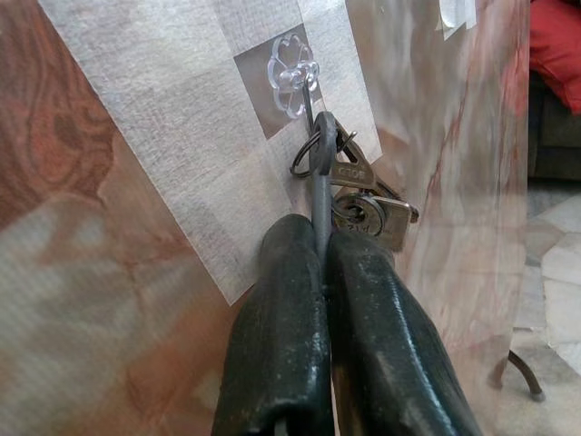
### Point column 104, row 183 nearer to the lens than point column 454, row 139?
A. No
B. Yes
B. Yes

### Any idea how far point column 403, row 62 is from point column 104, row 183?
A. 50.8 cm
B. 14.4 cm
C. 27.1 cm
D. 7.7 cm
B. 14.4 cm

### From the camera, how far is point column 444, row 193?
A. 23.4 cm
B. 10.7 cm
A. 23.4 cm

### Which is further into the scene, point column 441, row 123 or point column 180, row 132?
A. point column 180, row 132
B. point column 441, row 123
B. point column 441, row 123

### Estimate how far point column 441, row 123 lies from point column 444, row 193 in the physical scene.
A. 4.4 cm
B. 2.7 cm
A. 4.4 cm

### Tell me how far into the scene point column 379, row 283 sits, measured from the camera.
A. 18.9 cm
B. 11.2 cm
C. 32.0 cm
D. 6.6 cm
D. 6.6 cm

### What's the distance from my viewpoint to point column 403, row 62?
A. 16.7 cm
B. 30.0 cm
A. 16.7 cm

